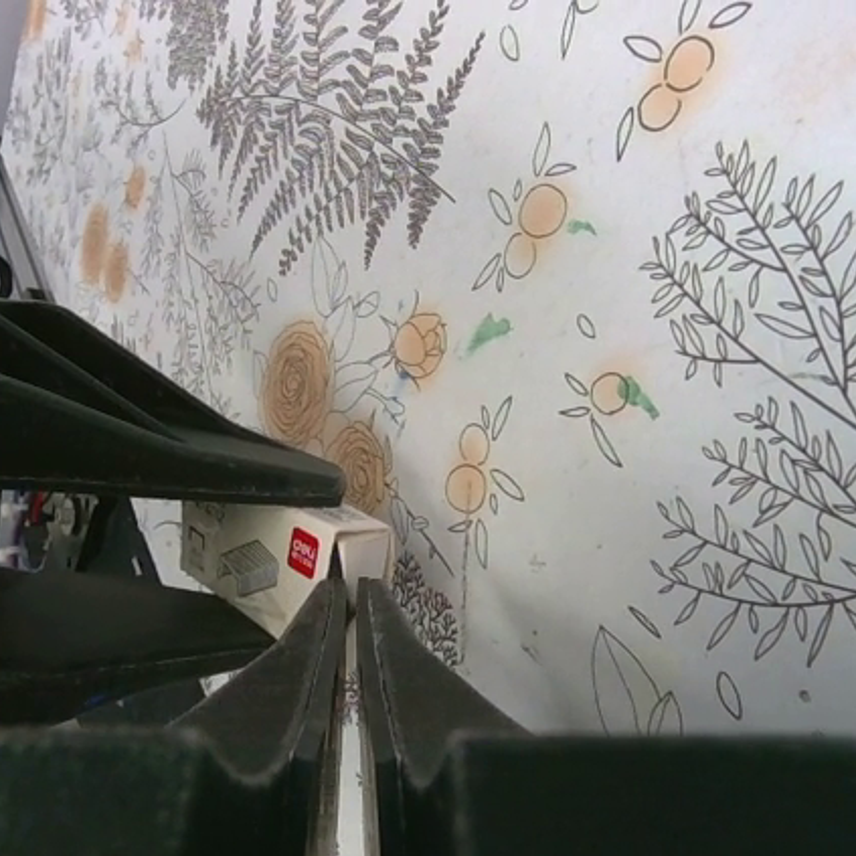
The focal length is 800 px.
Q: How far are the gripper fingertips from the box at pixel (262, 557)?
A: 2.7 centimeters.
